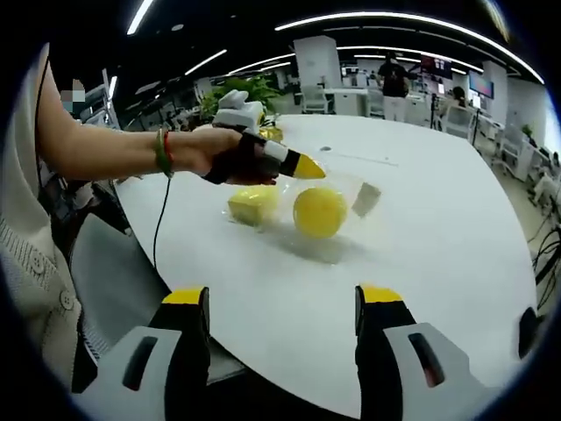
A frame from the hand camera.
lens-to-point [401, 105] distance	1974 mm
lens-to-point [417, 147] distance	532 mm
distance point [397, 159] to point [401, 105]	2443 mm
point [338, 82] depth	4330 mm
